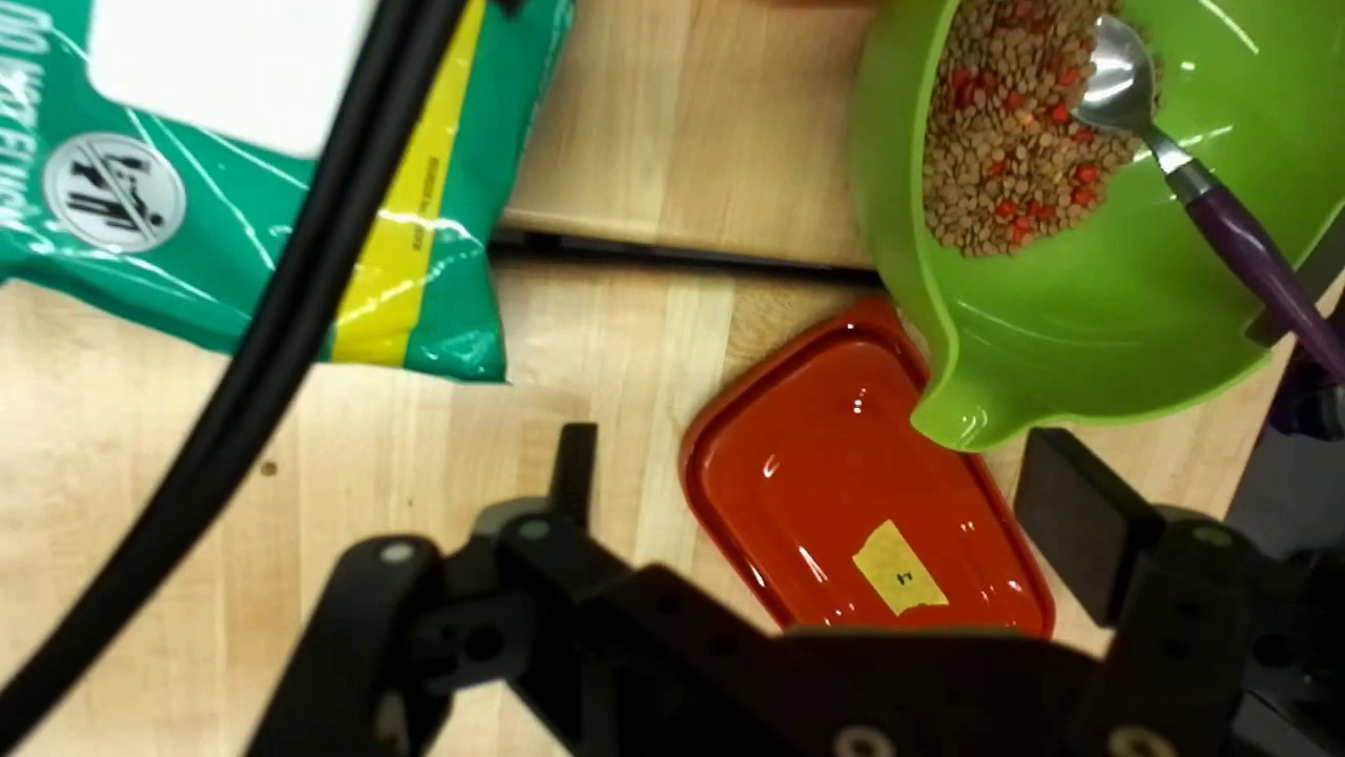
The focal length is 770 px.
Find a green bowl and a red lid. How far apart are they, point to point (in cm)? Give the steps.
Green bowl: at (1102, 327), depth ≈ 30.3 cm
Red lid: at (830, 464), depth ≈ 33.2 cm
Offset across the image ≈ 11.6 cm
Depth offset = 33.2 - 30.3 = 2.9 cm
Total distance = √(offset across the image² + depth offset²) = √(11.6² + 2.9²) = 12.0 cm
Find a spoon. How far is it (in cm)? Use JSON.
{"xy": [1224, 222], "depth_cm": 26.6}
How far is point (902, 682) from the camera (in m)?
0.087
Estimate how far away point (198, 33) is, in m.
0.189
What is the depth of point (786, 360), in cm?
31.1
